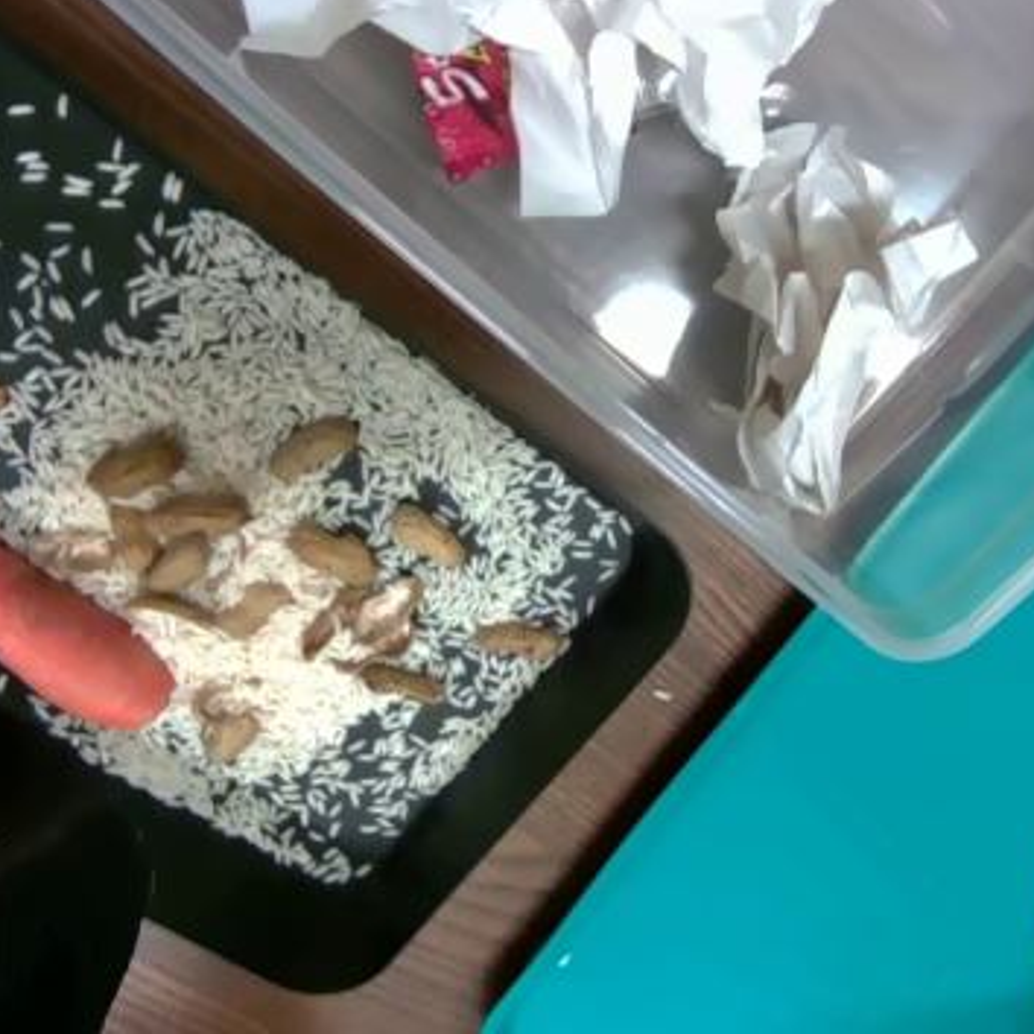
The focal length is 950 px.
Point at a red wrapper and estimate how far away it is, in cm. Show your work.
Location: (462, 80)
Opposite edges: (461, 58), (480, 170)
Apparent size = sqrt((480 - 461)**2 + (170 - 58)**2) = 114 px
Actual size ~ 2.6 cm
Distance = focal length * actual size / apparent size = 950 * 2.6 / 114 = 21.7 cm
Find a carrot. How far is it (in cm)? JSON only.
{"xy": [59, 641], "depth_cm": 26.9}
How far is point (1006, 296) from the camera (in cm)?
29.2
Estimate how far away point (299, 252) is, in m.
0.267
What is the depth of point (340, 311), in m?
0.272
